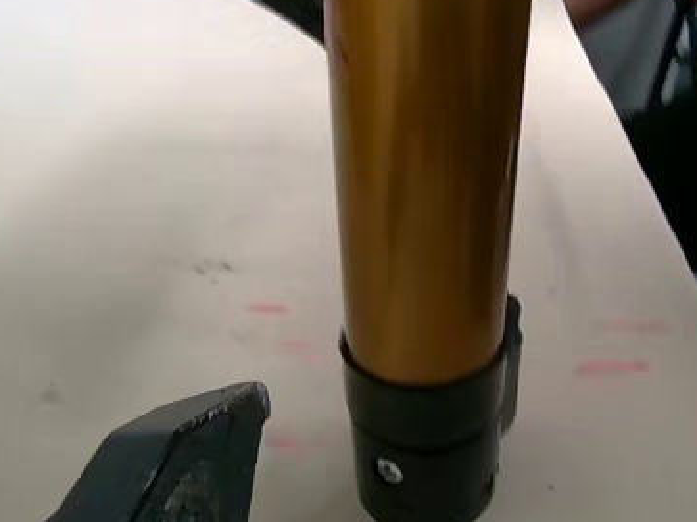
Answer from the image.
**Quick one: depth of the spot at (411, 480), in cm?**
About 12.9 centimeters.

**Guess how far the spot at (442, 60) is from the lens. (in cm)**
About 9.5 centimeters.

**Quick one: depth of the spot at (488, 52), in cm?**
About 9.6 centimeters.

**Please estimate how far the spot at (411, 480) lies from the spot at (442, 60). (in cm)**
About 7.1 centimeters.

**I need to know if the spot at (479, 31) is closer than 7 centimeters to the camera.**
No.

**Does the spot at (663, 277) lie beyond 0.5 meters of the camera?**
No.

